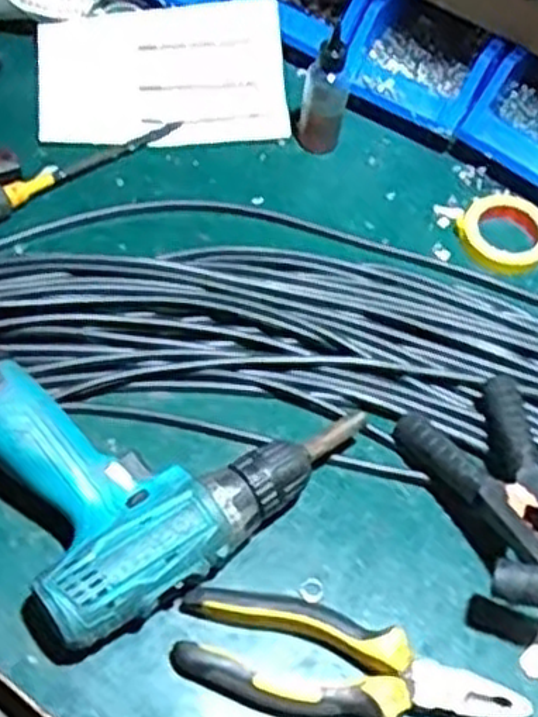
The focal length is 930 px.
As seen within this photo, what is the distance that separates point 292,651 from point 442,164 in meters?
0.432

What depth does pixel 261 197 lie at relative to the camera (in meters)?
0.759

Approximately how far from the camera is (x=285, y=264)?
703 mm

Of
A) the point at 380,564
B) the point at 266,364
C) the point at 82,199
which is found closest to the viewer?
the point at 380,564

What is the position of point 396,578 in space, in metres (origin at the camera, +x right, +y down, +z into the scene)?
(0.080, 0.139, 0.588)

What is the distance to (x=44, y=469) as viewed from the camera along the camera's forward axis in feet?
1.794

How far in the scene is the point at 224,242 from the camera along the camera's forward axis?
727 mm

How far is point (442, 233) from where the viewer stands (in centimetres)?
75.6

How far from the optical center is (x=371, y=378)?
66.1 centimetres

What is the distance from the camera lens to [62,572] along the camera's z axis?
50.9 cm

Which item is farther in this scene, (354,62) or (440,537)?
(354,62)

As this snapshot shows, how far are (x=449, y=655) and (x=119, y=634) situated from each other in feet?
0.651

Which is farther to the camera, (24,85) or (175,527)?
(24,85)

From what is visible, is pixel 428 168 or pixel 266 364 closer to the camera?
pixel 266 364

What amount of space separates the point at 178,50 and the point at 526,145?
1.014ft

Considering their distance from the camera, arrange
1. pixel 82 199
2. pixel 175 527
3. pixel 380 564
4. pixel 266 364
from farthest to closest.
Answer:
pixel 82 199 > pixel 266 364 > pixel 380 564 > pixel 175 527

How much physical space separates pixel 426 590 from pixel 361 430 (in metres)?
0.116

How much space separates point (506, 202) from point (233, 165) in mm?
222

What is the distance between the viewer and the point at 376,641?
21.09 inches

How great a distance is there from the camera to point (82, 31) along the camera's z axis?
32.46 inches

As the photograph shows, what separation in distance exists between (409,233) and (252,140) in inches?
6.07

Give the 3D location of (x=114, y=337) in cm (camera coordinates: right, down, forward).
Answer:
(-10.8, -1.5, 64.6)

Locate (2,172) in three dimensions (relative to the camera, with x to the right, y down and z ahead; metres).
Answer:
(-0.206, -0.143, 0.708)
